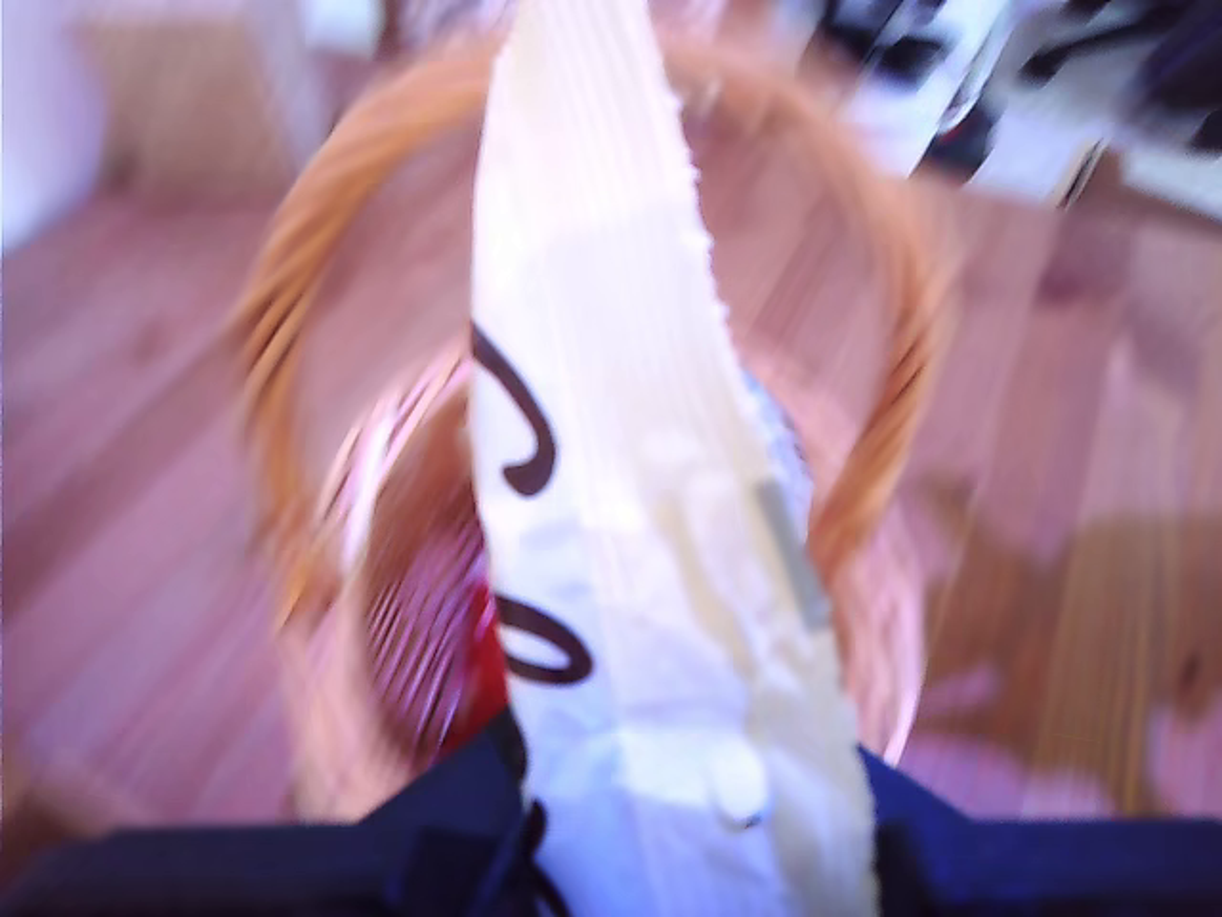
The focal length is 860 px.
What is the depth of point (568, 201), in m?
0.076
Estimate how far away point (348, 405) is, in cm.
47.7
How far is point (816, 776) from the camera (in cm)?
7.1
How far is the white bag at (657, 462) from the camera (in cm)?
7.7
